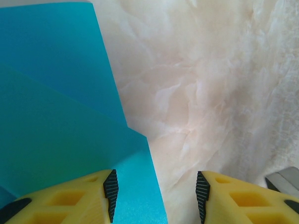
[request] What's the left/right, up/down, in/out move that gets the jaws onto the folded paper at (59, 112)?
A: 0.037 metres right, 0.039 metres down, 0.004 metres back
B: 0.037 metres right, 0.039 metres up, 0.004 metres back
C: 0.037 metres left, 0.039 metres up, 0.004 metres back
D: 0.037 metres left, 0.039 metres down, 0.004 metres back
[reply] C: 0.037 metres left, 0.039 metres up, 0.004 metres back
